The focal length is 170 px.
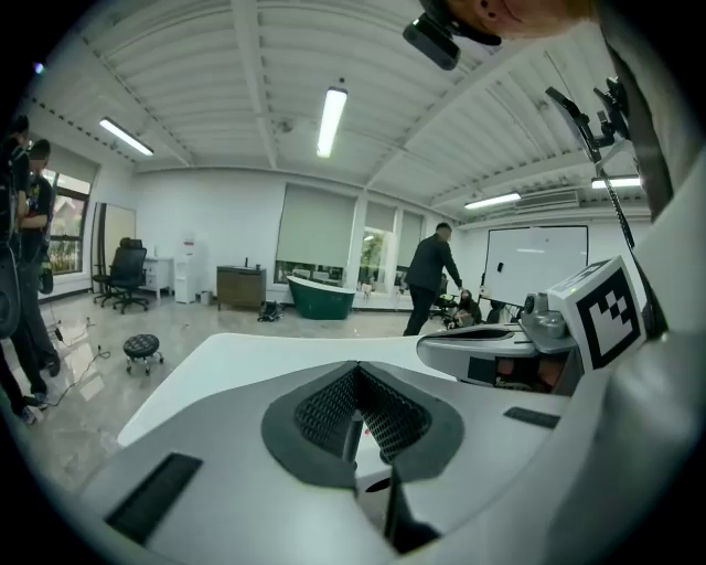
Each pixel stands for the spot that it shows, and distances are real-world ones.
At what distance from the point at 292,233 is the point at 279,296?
1.300m

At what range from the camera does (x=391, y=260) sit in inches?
152.06

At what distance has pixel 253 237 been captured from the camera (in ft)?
9.552

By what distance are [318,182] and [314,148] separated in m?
0.854

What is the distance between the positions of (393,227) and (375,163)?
154.6cm

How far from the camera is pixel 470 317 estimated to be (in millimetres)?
2835

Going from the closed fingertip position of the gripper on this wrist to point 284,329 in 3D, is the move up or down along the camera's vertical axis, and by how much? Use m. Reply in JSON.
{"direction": "down", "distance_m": 0.631}

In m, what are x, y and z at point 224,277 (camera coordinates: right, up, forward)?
(-2.077, 0.053, 2.280)

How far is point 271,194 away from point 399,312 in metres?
3.869

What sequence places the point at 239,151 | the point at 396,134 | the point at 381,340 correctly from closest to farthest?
the point at 381,340 < the point at 396,134 < the point at 239,151

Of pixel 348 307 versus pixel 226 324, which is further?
pixel 348 307

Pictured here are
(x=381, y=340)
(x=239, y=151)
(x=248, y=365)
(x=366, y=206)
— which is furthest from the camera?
(x=366, y=206)

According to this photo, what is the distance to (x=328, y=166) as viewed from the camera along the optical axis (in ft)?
9.292

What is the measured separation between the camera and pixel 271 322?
7.687 feet

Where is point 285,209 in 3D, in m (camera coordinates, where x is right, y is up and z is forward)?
(-1.396, 1.452, 3.079)

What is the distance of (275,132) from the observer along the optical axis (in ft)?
6.100

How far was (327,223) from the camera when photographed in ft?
11.123

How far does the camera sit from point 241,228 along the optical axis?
2.802 metres

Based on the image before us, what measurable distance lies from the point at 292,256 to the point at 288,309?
3.534 ft

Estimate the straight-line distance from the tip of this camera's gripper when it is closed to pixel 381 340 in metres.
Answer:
0.980

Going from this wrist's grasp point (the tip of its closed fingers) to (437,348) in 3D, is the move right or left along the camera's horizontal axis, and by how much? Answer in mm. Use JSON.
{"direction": "right", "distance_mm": 79}

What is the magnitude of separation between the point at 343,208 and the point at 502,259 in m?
3.023

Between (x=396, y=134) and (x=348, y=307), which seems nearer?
(x=396, y=134)

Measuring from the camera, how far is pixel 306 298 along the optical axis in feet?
8.844

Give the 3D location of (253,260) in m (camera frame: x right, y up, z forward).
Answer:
(-1.982, 0.390, 2.971)

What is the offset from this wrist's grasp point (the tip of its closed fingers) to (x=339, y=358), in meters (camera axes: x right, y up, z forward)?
(-0.090, -0.367, 0.747)
